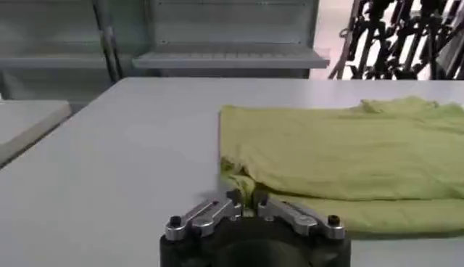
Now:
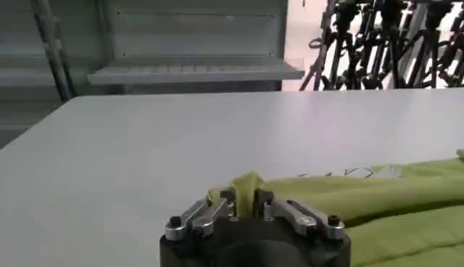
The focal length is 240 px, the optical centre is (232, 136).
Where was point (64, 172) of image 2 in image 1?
[120, 128]
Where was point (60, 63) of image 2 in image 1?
[111, 48]
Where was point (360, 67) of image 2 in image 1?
[392, 57]
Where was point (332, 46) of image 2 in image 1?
[363, 35]
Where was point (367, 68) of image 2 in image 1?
[399, 58]
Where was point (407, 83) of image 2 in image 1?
[447, 74]
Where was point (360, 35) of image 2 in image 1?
[391, 23]
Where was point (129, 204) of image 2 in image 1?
[164, 150]
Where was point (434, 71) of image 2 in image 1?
out of view
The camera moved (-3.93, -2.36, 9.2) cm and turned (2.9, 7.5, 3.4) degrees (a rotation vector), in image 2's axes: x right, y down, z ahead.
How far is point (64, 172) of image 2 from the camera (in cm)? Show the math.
In image 1: (120, 128)
Lens distortion: small
Without the rotation = (120, 128) rotated by (-2.9, -7.5, -3.4) degrees = (79, 148)
Shift in y = 148 − 172 = -24 px
Pixels from centre = 148 − 136 = 12 px
Depth = (focal length × move down − pixels from centre × move ahead) / shift = (240 × (-2.36) − 12 × 9.2) / (-24) = (-566.4 − 110.4) / (-24) = -676.8 / (-24) = 28.2 cm
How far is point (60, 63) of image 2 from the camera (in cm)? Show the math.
In image 1: (111, 48)
Lens distortion: small
Without the rotation = (111, 48) rotated by (-2.9, -7.5, -3.4) degrees = (66, 64)
Shift in x = 66 − 60 = 6 px, too small to triangulate
Depth ≈ 80.2 cm
